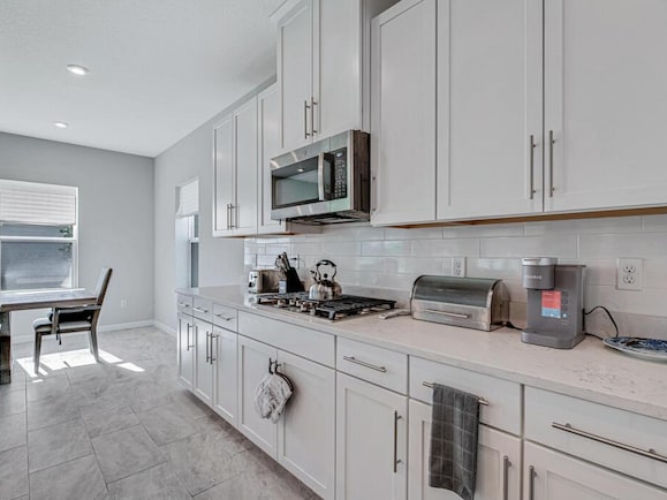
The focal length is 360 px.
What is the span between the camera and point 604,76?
1124 mm

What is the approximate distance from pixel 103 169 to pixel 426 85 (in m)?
5.54

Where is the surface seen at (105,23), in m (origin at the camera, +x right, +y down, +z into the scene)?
(-1.52, -1.51, 2.42)

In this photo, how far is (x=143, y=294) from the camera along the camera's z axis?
231 inches

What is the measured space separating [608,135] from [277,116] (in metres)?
1.97

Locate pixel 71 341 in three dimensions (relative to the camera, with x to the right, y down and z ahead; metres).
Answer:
(-3.51, 1.23, 4.91)

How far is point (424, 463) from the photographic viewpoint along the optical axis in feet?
4.17

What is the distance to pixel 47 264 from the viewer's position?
16.9ft

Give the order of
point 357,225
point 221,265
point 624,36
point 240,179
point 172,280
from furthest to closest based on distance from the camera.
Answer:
1. point 172,280
2. point 221,265
3. point 240,179
4. point 357,225
5. point 624,36

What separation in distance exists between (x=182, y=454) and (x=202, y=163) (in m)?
3.29

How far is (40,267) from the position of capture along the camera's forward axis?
5.09 meters

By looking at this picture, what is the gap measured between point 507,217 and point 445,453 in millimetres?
893

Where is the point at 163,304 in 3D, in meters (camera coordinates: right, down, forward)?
(-2.63, 0.85, 5.60)

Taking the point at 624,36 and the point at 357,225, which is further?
the point at 357,225

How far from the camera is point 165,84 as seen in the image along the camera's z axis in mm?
3307

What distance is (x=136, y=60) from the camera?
288cm

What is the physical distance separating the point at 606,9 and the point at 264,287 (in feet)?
8.35

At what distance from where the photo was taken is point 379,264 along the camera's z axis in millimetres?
2232

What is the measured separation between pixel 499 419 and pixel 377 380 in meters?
0.48

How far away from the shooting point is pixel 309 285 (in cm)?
277

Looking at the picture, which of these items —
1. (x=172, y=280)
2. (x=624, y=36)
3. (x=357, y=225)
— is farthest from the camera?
(x=172, y=280)

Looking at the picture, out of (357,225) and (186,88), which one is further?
(186,88)

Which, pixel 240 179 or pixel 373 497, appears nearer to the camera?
pixel 373 497
